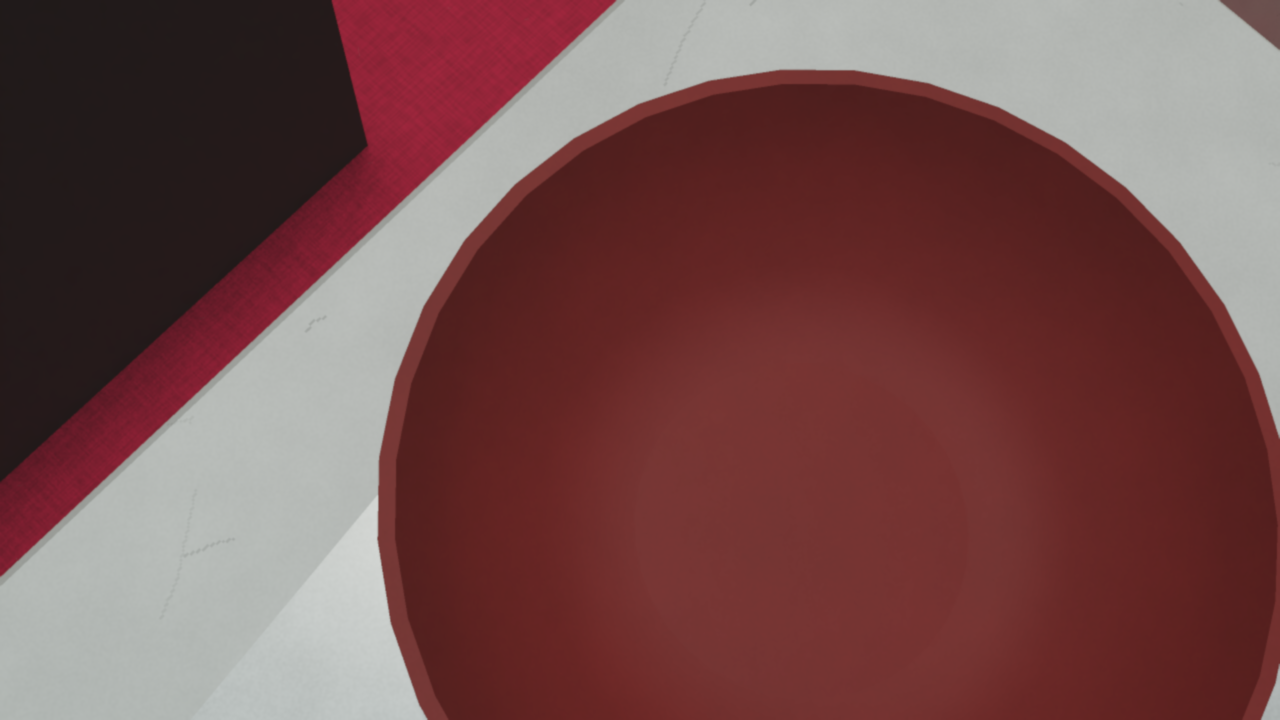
> which of point column 571, row 422 and point column 396, row 69 does the camera see from farther away
point column 396, row 69
> What's the distance to the bowl seen at column 828, row 431 from the camera position? I need it in m. No need to be exact.
0.30 meters
> In this photo, does point column 509, row 308 lie less than 0.6 meters from the point the shot was taken from? Write 1 for yes and 0 for no.
1
> Less than 0.6 meters from the camera: is that where point column 520, row 537 is? Write 1 for yes and 0 for no.
1
> distance camera point column 1038, row 496
I need it in m. No need to be exact.
0.30 meters
> Could you tell me how far apart point column 675, row 627 and the bowl seen at column 828, row 431 really are? I need it in m. No need to be exact.
0.05 meters
> So how far away from us is point column 500, row 570 in this picture? I need it in m. No need to be exact.
0.27 meters
